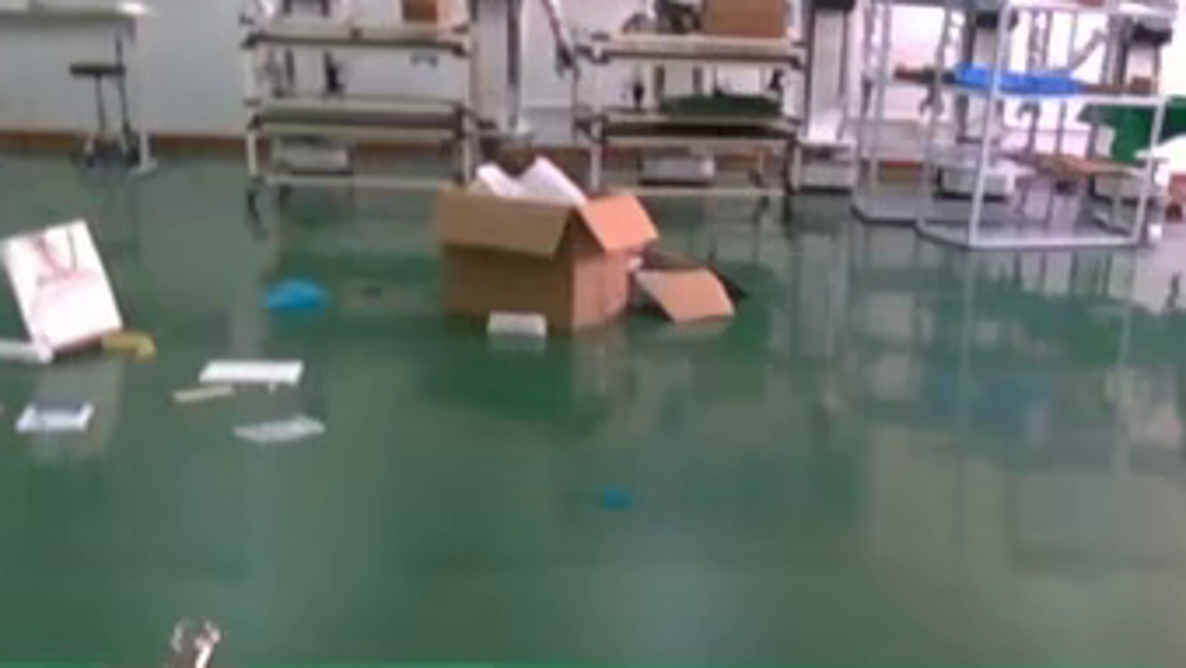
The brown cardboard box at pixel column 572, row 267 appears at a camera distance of 169.4 inches.
